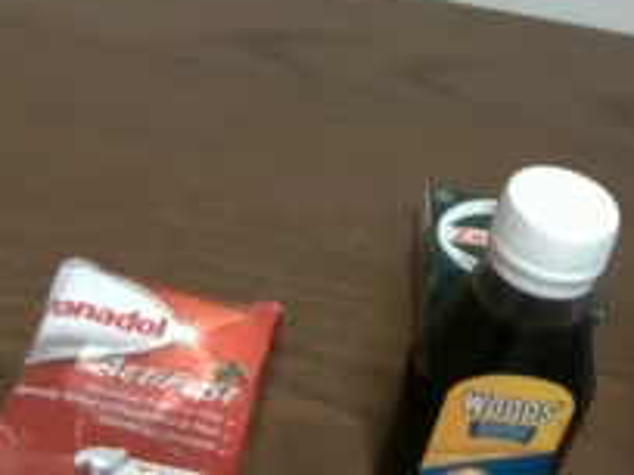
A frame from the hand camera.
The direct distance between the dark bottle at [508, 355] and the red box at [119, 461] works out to 10.0 centimeters.
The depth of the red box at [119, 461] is 25.9 centimeters.
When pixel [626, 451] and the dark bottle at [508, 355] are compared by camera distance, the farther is pixel [626, 451].
